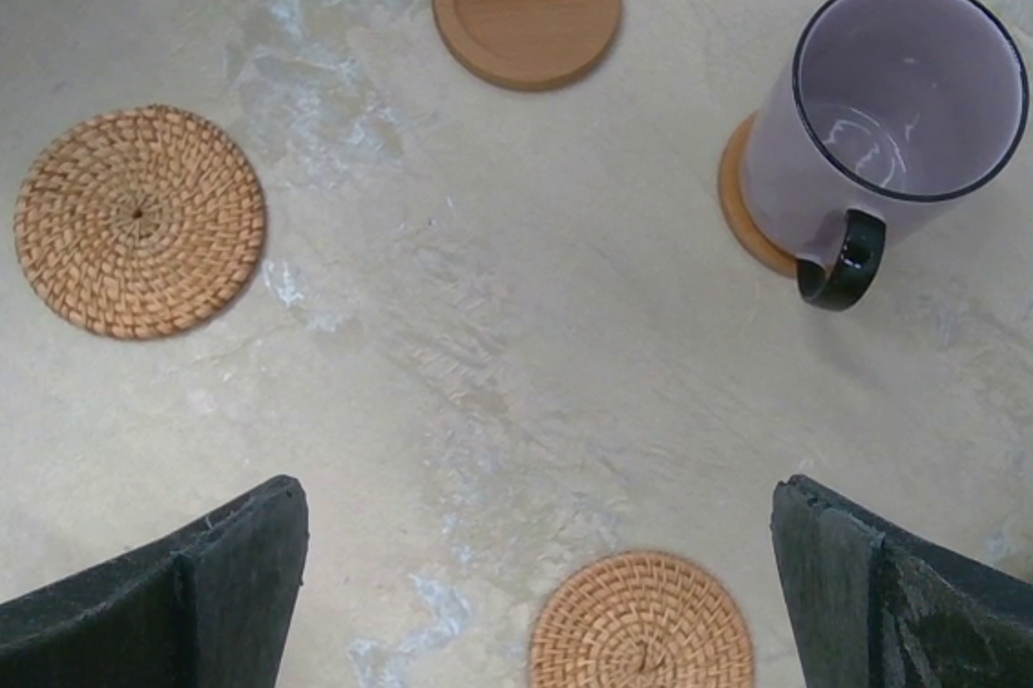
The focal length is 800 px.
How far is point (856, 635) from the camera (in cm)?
11.1
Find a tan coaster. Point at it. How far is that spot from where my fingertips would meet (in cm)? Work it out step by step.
Where the fingertips would meet: at (539, 491), depth ≈ 15.0 cm
Tan coaster: at (143, 198), depth ≈ 35.0 cm
Forward = object depth − fingertip depth = 35.0 − 15.0 = 20.0 cm
Right of the fingertips ≈ -17.8 cm
Down from the fingertips ≈ -11.0 cm
Straight-line distance = √(forward² + right² + down²) = √(20.0² + (-17.8)² + (-11.0)²) = 28.9 cm
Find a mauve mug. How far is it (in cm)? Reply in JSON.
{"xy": [889, 123], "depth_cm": 36.1}
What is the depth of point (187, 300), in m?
0.35
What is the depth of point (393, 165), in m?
0.37
